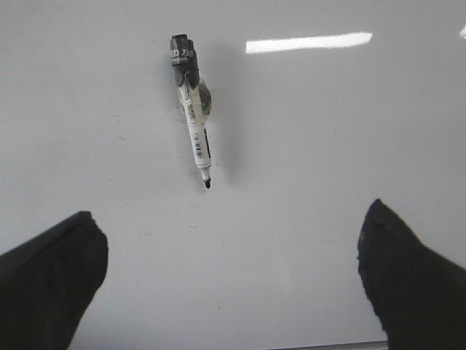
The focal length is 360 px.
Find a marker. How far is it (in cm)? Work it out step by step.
Pixel: (193, 91)
Endpoints: (179, 35), (211, 163)
Span in the image = sqrt((211 - 179)^2 + (163 - 35)^2) = 132 px
Physical span: about 11.1 cm
Depth = focal length * physical span / span in the image = 360 * 11.1 / 132 = 30.3 cm
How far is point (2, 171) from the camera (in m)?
0.336
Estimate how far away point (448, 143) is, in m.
0.348
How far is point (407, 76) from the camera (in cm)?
33.0
